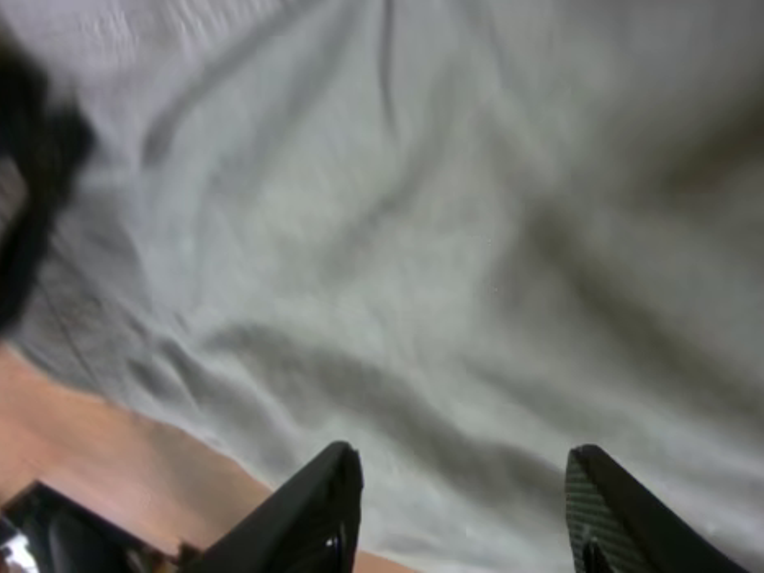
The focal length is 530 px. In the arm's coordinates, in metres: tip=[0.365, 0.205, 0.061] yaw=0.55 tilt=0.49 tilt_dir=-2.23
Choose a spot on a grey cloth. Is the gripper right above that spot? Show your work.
Grey cloth: at (493, 223)
Spot straight below the gripper: (576, 276)
Offset right in the image ≈ -0.026 m
Offset up in the image ≈ 0.010 m
Image right, in the arm's axes = (cos(yaw), sin(yaw)) = (cos(0.55), sin(0.55)) = (0.853, 0.523)
Image up, in the arm's axes = (-sin(yaw), cos(yaw)) = (-0.523, 0.853)
Move = offset right * image right + offset up * image up = -0.026 * (0.853, 0.523) + 0.010 * (-0.523, 0.853) = (-0.027, -0.005) m
Target = tip + move = (0.365, 0.205) + (-0.027, -0.005) = (0.338, 0.200) m
Distance to move = sqrt((-0.027)^2 + (-0.005)^2) = 0.027 m
Lined up (within 0.02 m)? 0.027 >= 0.02, so no
